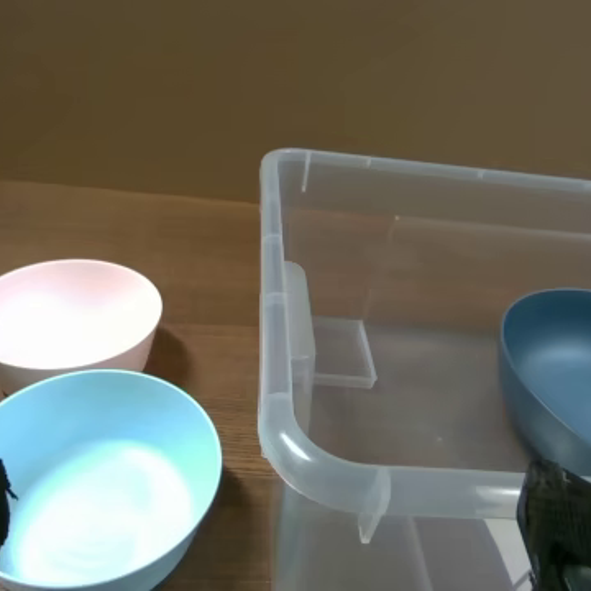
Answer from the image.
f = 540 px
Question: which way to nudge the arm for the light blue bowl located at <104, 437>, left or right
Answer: left

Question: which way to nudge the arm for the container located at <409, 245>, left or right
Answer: right

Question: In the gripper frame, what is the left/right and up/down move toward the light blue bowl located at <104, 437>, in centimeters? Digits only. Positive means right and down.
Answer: (-9.1, 13.0)

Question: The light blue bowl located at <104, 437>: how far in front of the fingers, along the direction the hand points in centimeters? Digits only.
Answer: 16.2

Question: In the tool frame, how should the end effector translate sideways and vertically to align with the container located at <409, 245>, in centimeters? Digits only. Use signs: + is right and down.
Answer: (10.5, 6.7)

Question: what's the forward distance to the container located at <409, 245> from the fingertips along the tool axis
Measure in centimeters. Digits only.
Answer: 29.9

